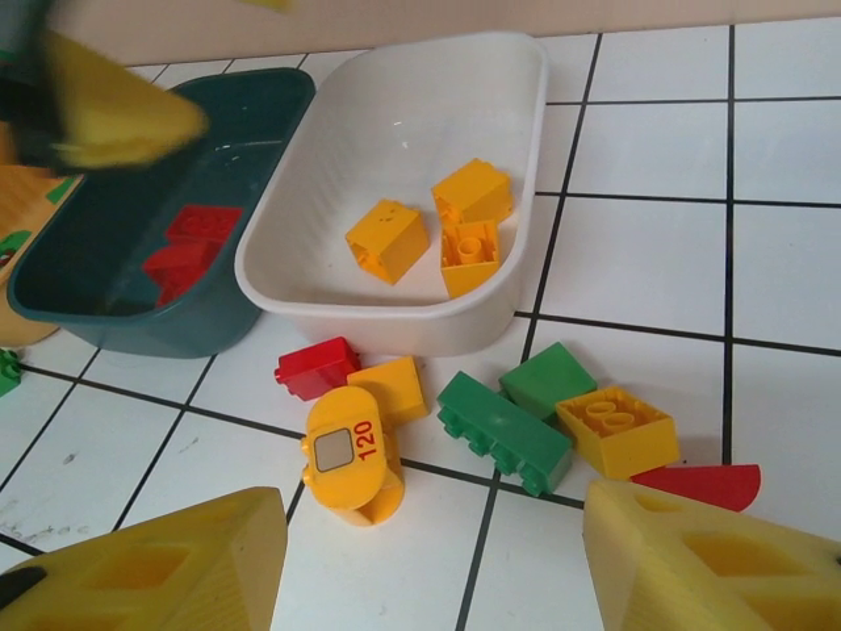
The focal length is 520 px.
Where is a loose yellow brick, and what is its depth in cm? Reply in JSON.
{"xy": [396, 384], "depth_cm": 27.8}
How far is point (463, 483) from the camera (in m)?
0.257
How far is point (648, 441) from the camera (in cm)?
20.6
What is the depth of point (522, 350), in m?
0.290
